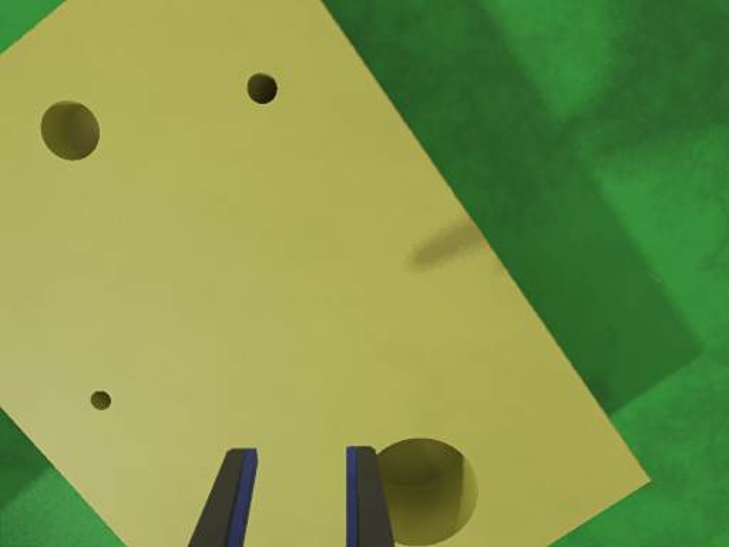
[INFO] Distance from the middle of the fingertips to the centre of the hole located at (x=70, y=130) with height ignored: 9.2 centimeters
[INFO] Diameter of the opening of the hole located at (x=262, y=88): 0.8 centimeters
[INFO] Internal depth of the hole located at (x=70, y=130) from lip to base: 1.4 centimeters
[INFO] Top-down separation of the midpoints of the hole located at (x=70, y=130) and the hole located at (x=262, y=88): 5.1 centimeters
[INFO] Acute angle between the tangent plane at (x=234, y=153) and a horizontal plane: 0°
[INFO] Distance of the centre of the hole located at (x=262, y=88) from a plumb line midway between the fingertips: 7.9 centimeters
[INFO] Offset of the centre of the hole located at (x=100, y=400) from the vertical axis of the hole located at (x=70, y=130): 7.5 centimeters
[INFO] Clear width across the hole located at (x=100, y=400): 0.6 centimeters
